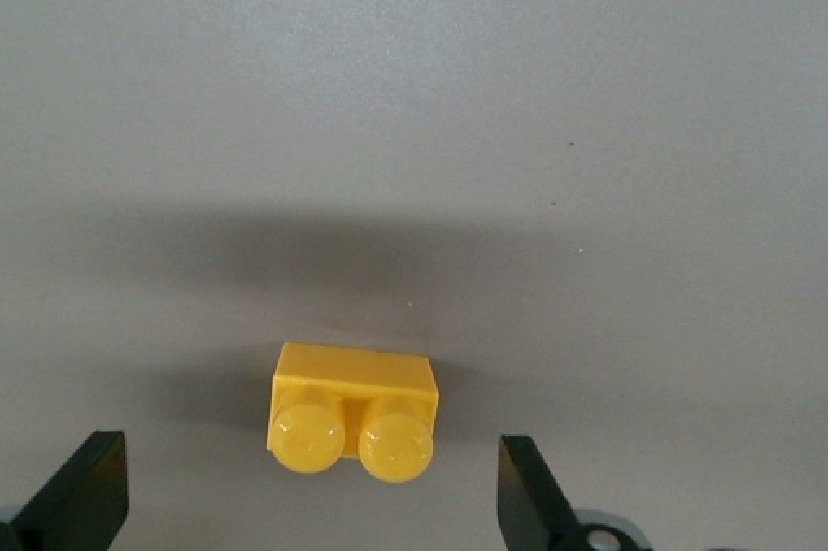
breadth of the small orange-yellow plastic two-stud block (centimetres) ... 6.1
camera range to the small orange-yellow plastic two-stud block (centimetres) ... 24.3
